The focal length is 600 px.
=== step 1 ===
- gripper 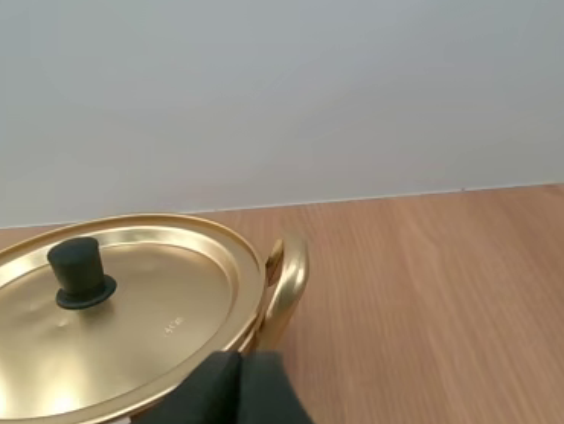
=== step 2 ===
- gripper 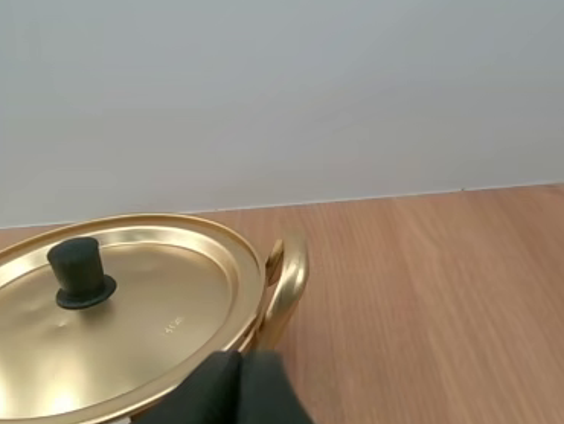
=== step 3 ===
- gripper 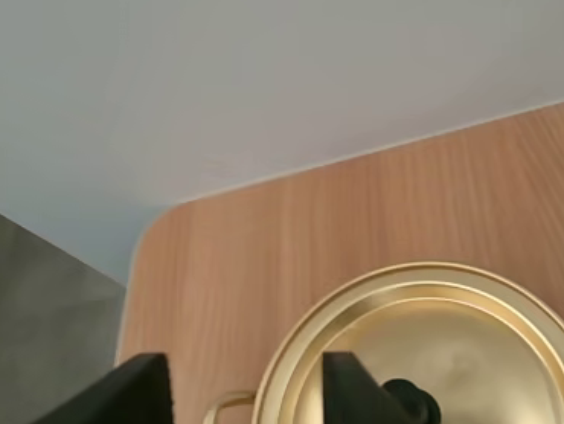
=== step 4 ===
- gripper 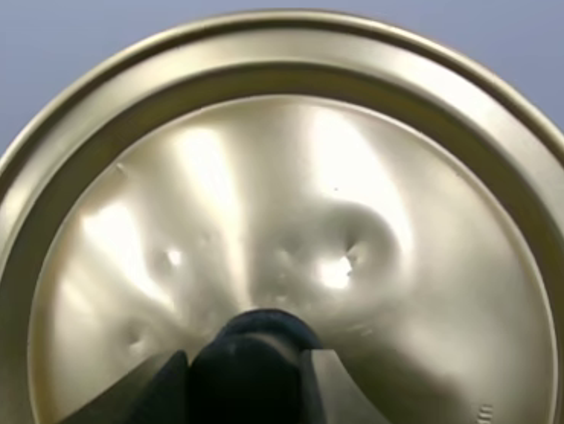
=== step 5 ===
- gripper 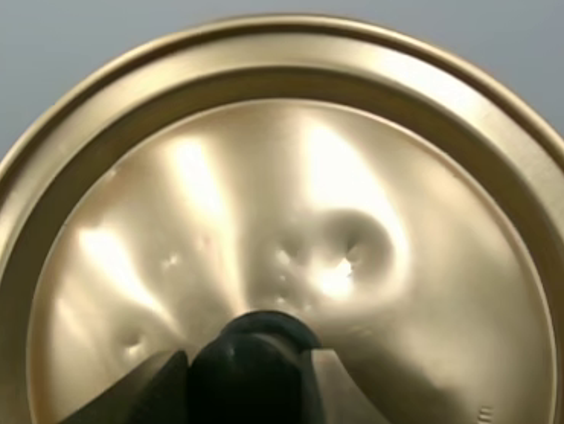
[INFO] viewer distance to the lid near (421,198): 159mm
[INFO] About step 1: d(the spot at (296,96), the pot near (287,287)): 243mm
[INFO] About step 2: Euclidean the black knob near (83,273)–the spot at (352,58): 269mm
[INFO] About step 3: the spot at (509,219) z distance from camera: 382mm
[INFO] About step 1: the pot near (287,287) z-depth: 248mm
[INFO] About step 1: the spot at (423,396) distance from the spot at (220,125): 267mm
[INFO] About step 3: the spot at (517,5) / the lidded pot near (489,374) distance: 213mm
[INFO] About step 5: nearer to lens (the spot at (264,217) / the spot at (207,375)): The spot at (207,375)
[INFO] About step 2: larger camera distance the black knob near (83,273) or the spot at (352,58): The spot at (352,58)
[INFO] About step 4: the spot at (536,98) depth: 362mm
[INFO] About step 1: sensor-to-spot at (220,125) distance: 472mm
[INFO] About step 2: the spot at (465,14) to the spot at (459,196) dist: 143mm
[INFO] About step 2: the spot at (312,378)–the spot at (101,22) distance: 294mm
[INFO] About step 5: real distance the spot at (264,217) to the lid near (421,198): 43mm
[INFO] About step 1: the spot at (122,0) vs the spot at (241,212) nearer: The spot at (122,0)
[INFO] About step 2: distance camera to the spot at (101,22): 434mm
